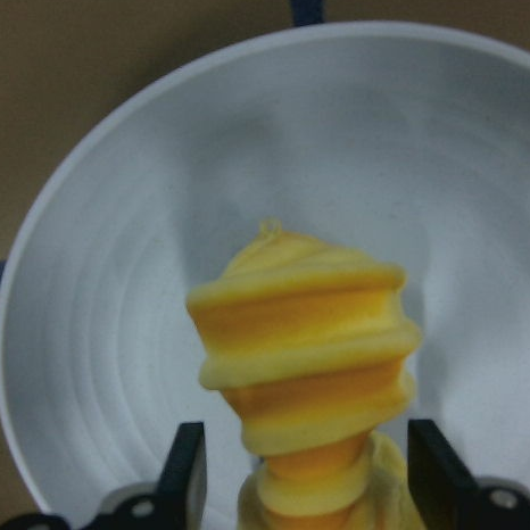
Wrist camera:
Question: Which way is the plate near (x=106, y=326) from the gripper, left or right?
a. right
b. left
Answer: b

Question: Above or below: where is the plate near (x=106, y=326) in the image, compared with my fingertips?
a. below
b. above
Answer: b

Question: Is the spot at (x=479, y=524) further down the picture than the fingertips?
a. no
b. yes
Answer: b

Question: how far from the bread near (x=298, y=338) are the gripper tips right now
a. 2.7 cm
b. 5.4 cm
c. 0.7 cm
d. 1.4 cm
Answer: b

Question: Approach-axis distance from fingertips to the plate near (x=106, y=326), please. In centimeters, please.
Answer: 1.2 cm.

